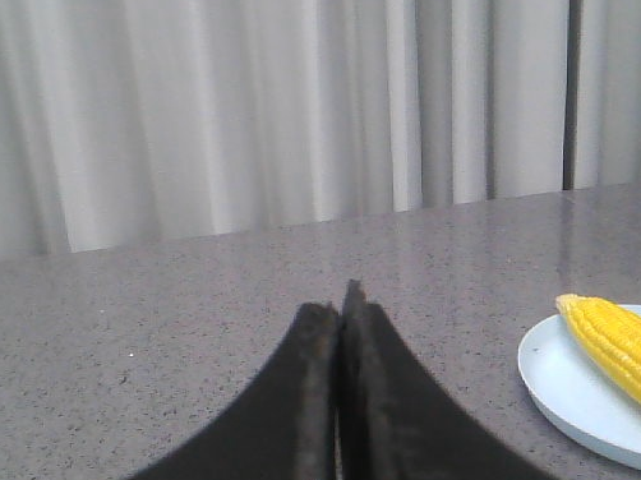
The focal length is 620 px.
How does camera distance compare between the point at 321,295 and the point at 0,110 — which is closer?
the point at 321,295

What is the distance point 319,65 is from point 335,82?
3.3 cm

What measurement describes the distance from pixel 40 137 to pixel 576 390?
641 mm

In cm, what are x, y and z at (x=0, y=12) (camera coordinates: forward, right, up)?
(70.8, -35.8, 25.6)

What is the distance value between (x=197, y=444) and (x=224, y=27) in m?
0.723

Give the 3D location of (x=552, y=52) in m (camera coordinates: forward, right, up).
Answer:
(0.796, 0.301, 0.243)

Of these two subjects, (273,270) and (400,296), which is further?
(273,270)

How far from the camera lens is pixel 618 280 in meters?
0.593

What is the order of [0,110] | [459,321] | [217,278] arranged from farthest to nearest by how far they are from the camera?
[0,110] > [217,278] > [459,321]

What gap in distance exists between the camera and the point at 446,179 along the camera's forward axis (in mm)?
856

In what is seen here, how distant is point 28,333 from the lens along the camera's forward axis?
59.7 cm

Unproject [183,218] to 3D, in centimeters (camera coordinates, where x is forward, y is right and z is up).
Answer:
(81.6, -17.7, 2.8)

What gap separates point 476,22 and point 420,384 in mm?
767

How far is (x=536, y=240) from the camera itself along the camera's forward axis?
2.292ft

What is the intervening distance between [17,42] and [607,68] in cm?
73.6

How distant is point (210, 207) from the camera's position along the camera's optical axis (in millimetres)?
806

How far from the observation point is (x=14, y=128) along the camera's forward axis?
0.755 meters

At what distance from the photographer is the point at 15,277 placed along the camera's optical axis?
730 millimetres

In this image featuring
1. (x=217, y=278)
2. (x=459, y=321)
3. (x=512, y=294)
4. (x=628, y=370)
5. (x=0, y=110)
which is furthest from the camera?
(x=0, y=110)

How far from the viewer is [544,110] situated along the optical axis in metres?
0.824

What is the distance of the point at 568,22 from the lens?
31.42 inches

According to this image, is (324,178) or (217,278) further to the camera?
(324,178)

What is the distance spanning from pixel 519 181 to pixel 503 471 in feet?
2.790
